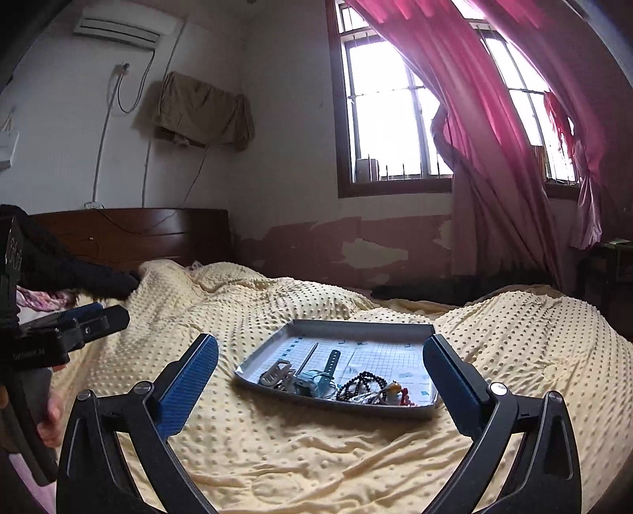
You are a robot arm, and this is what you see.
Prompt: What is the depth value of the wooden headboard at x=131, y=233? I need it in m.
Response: 1.034

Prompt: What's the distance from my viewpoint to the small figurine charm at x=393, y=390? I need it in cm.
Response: 33.0

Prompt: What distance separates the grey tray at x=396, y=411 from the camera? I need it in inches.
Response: 11.0

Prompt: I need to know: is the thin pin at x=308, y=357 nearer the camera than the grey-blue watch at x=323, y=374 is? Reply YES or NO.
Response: NO

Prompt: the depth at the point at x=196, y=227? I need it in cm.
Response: 143.9

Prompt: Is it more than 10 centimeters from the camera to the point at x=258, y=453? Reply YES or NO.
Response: YES

